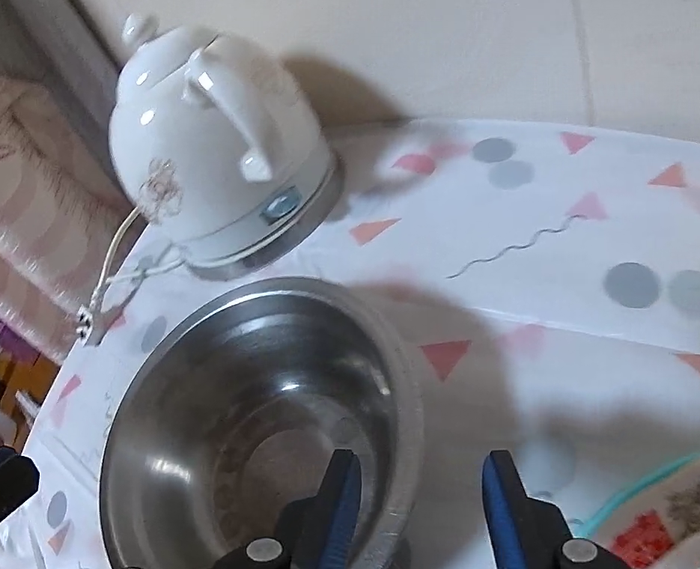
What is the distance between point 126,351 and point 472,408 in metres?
0.276

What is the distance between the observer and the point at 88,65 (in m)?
0.406

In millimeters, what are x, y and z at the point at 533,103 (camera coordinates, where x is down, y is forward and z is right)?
(-137, 304, 129)

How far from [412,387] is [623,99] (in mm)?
256

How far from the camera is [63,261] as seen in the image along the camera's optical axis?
0.447 metres

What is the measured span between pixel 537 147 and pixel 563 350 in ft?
0.539

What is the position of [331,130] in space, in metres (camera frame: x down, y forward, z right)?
(-0.141, 0.410, -0.020)

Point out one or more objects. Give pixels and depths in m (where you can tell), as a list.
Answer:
- teal plate [649,484]
- steel bowl [262,424]: 0.238 m
- white ceramic electric kettle [213,154]: 0.269 m

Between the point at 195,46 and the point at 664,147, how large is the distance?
0.317m

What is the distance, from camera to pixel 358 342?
0.196m

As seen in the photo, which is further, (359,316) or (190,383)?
(190,383)

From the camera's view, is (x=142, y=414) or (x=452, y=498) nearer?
(x=452, y=498)

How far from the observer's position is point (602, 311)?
0.200 m

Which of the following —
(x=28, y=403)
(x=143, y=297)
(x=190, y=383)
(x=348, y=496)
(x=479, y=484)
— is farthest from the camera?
(x=28, y=403)

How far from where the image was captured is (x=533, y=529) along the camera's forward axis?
0.076 metres

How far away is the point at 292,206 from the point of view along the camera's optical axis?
30.9cm

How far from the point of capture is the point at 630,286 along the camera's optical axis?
0.201 meters

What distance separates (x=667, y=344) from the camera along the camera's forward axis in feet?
0.571
